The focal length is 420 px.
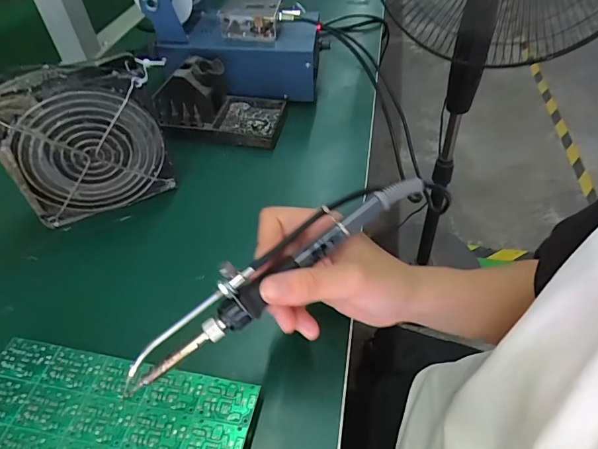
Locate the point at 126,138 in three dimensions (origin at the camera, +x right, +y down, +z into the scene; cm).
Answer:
(-14.6, -7.2, 36.6)

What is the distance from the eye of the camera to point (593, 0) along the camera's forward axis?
1.913 ft

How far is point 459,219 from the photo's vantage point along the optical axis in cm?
139.7

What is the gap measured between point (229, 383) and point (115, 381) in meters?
0.073

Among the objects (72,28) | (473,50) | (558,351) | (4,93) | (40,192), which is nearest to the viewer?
(558,351)

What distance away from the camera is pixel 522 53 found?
612 mm

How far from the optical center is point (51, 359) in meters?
0.289

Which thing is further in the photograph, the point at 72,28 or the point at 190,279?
the point at 72,28

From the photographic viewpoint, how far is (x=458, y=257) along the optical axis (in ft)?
4.290

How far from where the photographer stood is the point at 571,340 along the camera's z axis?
0.235 meters

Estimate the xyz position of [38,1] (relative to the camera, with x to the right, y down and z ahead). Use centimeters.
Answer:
(-33.7, -29.0, 56.9)

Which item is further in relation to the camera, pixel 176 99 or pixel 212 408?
pixel 176 99

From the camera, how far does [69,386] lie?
27.6cm

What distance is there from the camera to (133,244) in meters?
0.399

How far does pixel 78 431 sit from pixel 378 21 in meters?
0.690

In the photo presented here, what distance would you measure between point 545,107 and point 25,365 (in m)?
2.165

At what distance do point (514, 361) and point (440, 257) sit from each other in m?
1.052

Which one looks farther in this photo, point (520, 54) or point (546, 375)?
point (520, 54)

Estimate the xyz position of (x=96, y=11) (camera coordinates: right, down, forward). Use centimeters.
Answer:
(-58.8, -62.2, 127.0)

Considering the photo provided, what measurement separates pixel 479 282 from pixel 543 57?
480mm

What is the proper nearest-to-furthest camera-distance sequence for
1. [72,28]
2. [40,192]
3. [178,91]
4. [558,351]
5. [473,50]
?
[558,351] → [40,192] → [178,91] → [72,28] → [473,50]

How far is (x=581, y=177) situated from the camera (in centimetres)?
157.2

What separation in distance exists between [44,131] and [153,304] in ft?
0.585
